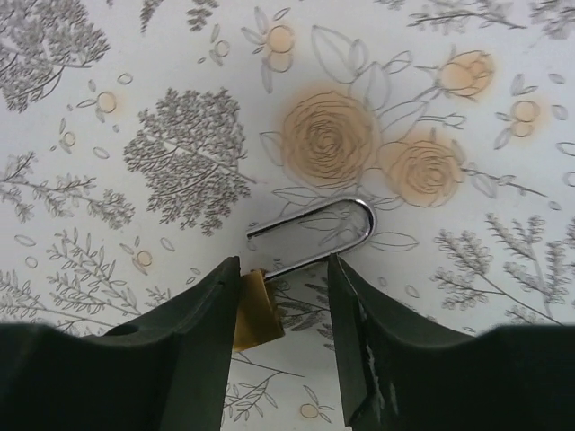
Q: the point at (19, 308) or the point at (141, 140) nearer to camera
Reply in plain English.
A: the point at (141, 140)
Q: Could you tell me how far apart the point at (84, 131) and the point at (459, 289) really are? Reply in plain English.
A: approx 0.179 m
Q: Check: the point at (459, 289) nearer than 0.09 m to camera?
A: no
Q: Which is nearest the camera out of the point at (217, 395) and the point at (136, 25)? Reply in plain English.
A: The point at (217, 395) is closer.
